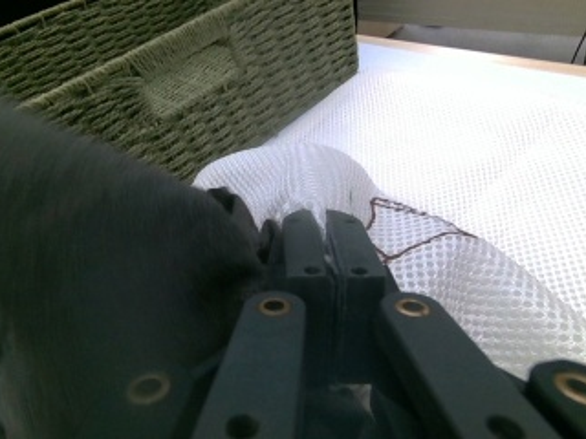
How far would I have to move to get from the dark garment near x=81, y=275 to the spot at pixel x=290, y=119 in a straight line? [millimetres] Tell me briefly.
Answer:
Approximately 320 mm.
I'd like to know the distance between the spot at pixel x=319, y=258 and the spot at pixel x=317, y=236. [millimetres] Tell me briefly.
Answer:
It's about 10 mm.
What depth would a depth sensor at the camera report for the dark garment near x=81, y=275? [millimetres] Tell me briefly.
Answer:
I'd estimate 77 mm.
